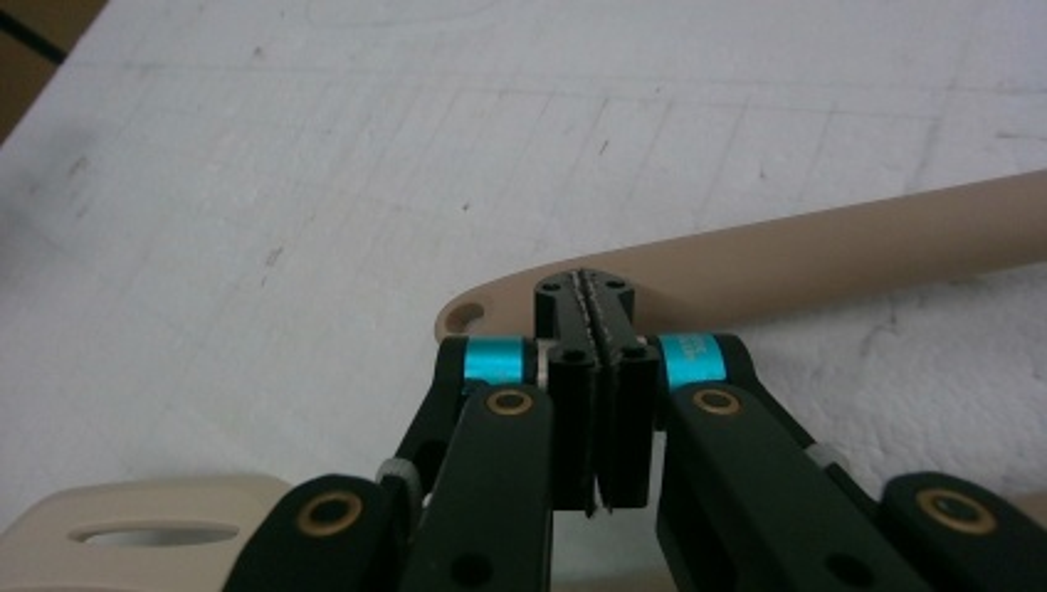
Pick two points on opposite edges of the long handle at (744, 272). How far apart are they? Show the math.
Actual size: about 1.7 cm
Opposite edges: (736, 227), (753, 317)
Size in pixels = sqrt((753 - 736)^2 + (317 - 227)^2) = 92 px
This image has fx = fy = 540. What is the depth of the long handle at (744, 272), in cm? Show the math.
Depth = focal length * actual size / size in pixels = 540 * 1.7 / 92 = 10.0 cm
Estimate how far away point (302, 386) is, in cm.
16.4
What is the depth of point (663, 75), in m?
0.148
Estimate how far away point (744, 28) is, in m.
0.141
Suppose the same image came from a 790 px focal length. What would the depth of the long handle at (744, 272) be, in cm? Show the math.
Depth = focal length * actual size / size in pixels = 790 * 1.7 / 92 = 14.6 cm
